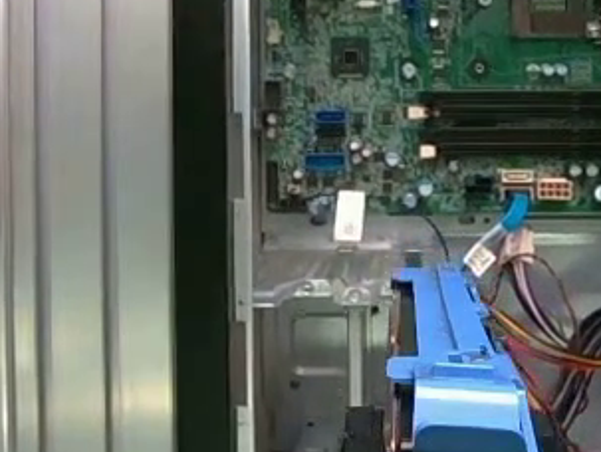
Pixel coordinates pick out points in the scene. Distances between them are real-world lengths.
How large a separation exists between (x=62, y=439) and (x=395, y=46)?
0.984 feet

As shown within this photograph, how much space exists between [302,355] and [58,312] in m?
0.145

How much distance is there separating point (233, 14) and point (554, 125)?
0.684 feet

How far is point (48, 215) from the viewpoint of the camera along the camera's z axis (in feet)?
1.571

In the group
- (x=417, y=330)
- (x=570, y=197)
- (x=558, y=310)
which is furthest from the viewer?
(x=558, y=310)

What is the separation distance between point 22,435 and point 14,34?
23.4 cm

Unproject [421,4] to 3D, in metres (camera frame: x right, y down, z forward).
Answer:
(0.066, -0.121, 0.416)

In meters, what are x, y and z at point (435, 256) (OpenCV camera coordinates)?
(0.073, 0.016, 0.422)

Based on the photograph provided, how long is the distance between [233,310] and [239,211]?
36 millimetres

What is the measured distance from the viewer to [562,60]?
1.346 ft

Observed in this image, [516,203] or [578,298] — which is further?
[578,298]

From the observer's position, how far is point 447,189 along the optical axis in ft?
1.398

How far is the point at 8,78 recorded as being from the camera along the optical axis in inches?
18.59

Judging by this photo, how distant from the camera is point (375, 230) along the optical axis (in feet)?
1.431

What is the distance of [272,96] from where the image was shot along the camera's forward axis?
1.386 ft

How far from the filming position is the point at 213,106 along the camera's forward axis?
28.4 centimetres

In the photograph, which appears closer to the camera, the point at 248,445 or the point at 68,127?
the point at 248,445

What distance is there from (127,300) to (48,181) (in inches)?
3.27

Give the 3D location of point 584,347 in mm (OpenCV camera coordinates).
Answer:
(143, 62, 389)

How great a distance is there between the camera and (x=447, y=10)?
415 millimetres

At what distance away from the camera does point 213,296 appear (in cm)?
29.1

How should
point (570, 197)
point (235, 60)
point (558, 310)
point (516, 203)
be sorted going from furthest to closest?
point (558, 310), point (570, 197), point (516, 203), point (235, 60)

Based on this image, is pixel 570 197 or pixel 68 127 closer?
pixel 570 197
